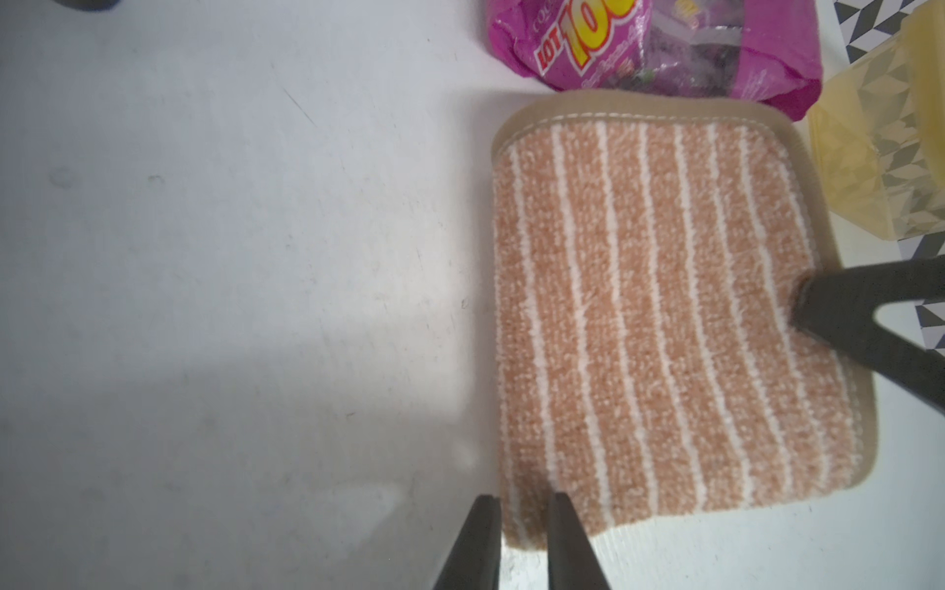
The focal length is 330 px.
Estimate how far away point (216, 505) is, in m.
0.08
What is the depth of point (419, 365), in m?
0.11
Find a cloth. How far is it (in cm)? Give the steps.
Location: (665, 333)
Endpoints: (660, 97), (692, 512)
Span in the image = sqrt((692 - 660)**2 + (512 - 97)**2) = 416 px
Physical span ~ 12.6 cm
Depth = focal length * physical span / span in the image = 330 * 12.6 / 416 = 10.0 cm
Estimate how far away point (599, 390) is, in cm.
10.2
